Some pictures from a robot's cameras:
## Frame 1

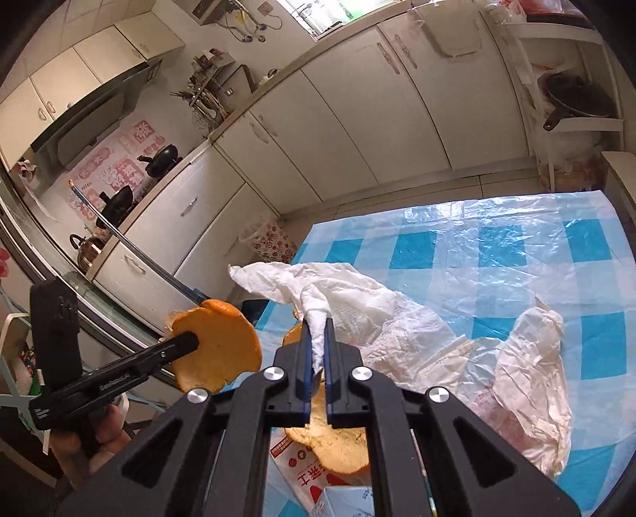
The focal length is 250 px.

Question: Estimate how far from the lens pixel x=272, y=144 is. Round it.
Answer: 114 centimetres

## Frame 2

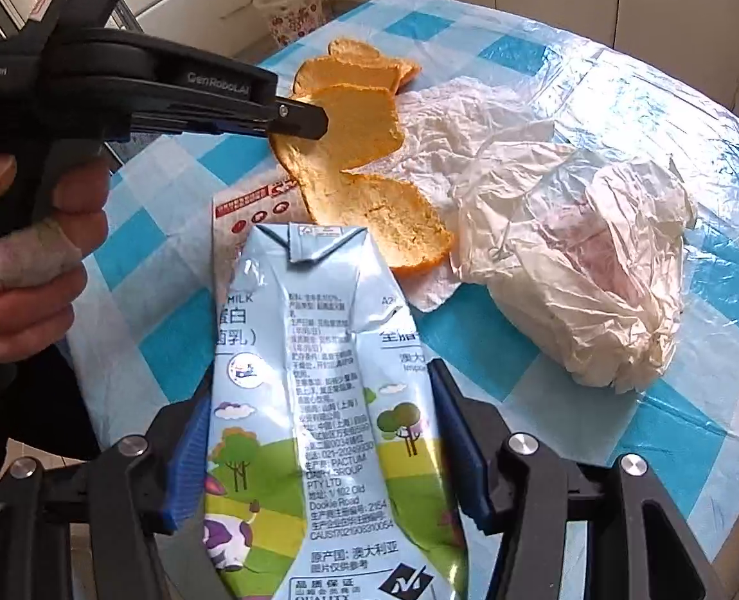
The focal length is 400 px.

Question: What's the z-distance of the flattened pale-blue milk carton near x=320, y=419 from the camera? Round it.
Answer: 9 centimetres

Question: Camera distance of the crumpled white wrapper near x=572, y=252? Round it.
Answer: 16 centimetres

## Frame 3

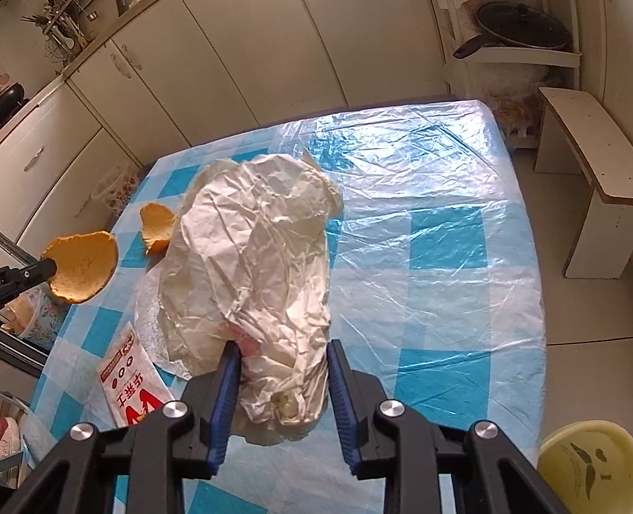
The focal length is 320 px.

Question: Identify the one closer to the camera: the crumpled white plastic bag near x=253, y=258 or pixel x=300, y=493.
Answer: The crumpled white plastic bag near x=253, y=258

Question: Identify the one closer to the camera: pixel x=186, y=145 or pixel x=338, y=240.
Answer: Pixel x=338, y=240

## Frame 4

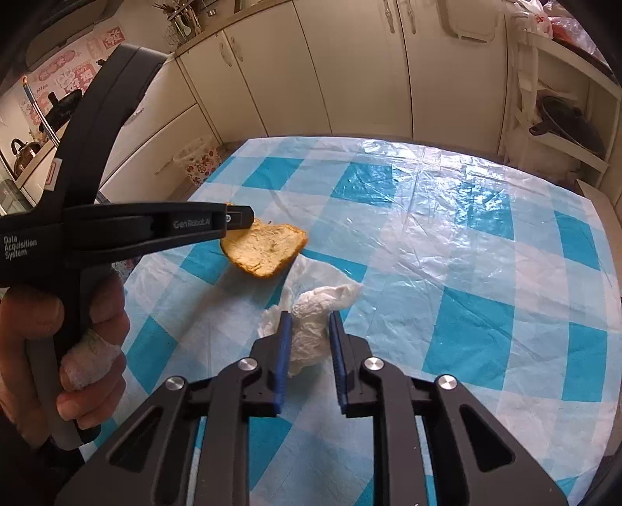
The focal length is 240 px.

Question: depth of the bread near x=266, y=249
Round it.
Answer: 18 centimetres

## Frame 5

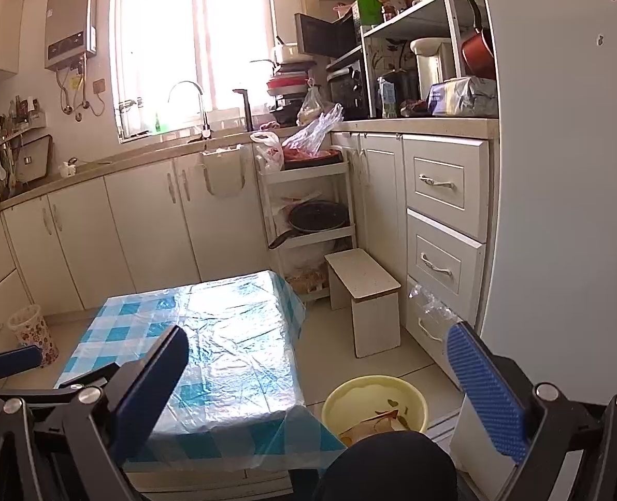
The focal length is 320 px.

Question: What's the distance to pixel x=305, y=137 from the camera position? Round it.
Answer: 127 centimetres

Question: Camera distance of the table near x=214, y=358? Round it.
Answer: 55 centimetres

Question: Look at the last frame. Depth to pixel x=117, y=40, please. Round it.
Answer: 146 centimetres

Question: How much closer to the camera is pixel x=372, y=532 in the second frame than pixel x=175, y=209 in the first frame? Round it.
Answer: 100 centimetres

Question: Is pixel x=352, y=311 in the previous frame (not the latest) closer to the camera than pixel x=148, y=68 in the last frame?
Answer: Yes

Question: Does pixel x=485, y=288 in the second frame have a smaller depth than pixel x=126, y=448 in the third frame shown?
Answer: No

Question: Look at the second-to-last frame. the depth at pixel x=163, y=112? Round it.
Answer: 88 centimetres

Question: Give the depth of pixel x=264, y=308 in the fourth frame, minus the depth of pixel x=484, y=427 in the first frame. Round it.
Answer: 12 centimetres

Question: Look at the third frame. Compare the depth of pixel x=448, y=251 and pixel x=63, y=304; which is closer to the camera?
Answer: Pixel x=448, y=251

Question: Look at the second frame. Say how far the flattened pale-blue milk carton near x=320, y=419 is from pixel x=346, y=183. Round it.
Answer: 12 centimetres

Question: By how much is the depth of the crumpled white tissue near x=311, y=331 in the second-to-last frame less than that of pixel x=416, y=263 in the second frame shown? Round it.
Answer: 5 centimetres

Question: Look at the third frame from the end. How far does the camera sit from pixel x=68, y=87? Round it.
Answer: 96 centimetres

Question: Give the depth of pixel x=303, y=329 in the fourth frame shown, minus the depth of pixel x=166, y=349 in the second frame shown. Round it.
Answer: -8 centimetres

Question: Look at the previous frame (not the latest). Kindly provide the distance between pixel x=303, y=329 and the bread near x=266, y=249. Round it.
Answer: 8 centimetres

